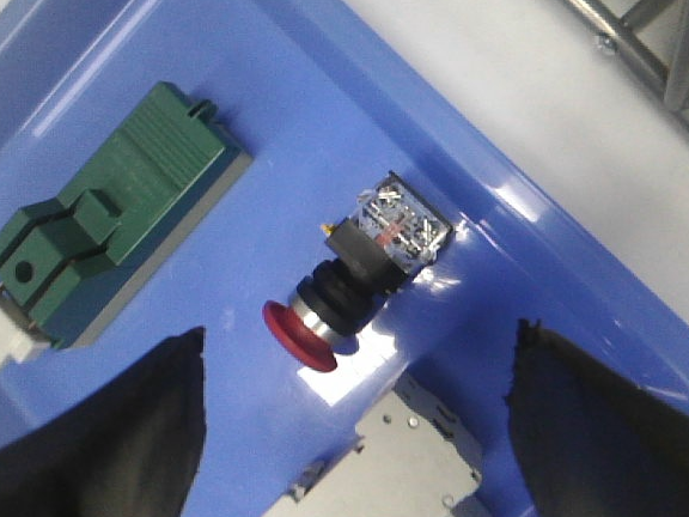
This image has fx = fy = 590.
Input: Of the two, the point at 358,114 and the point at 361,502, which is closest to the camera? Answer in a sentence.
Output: Between the point at 358,114 and the point at 361,502, the one that comes first in depth is the point at 361,502.
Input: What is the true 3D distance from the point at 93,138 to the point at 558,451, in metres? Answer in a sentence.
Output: From the point at 93,138 to the point at 558,451 it is 0.261 metres.
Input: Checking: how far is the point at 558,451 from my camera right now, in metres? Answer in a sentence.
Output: From the look of it, the point at 558,451 is 0.098 metres from the camera.
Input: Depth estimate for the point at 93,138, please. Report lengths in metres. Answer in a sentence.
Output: From the lens, the point at 93,138 is about 0.286 metres away.
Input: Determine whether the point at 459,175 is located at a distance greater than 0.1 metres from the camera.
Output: Yes
